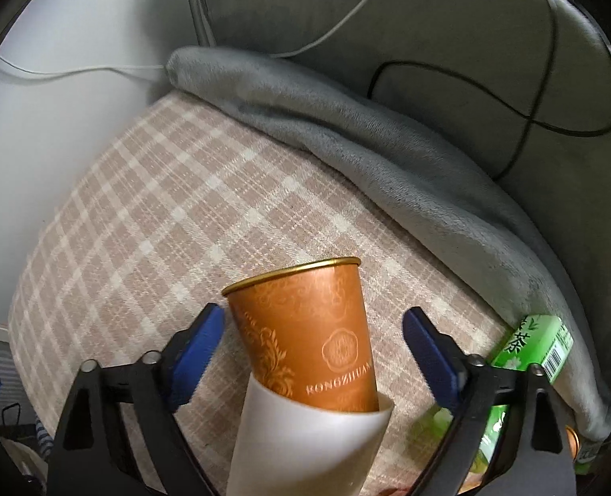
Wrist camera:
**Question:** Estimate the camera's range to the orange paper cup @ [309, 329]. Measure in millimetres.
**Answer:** 92 mm

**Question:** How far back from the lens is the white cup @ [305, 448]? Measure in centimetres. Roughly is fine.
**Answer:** 7 cm

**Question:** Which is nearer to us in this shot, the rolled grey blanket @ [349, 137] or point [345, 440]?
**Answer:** point [345, 440]

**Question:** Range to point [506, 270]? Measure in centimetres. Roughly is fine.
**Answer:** 13 cm

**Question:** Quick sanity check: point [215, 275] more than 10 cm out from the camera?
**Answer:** yes

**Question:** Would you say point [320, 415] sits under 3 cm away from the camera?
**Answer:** no

